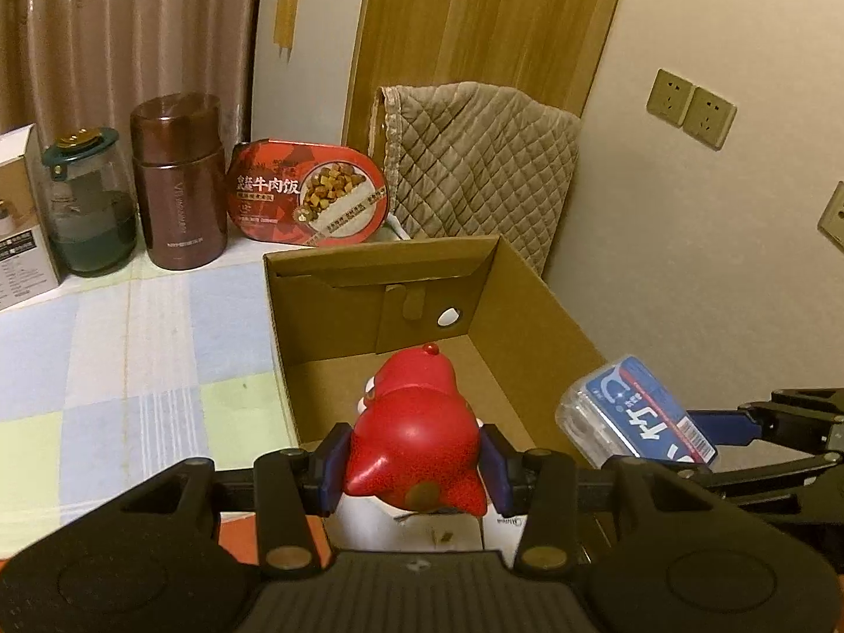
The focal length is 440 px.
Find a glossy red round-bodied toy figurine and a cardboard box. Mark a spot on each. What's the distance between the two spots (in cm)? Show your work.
Glossy red round-bodied toy figurine: at (414, 439), depth ≈ 13.0 cm
Cardboard box: at (352, 305), depth ≈ 37.7 cm
Difference in the image plane ≈ 7.7 cm
Depth difference = 37.7 - 13.0 = 24.7 cm
Total distance = sqrt(difference in the image plane^2 + depth difference^2) = sqrt(7.7^2 + 24.7^2) = 25.9 cm
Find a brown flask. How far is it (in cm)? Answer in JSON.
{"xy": [173, 131], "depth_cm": 36.9}
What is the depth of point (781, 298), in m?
0.525
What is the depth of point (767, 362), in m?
0.567
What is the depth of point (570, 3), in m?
0.580
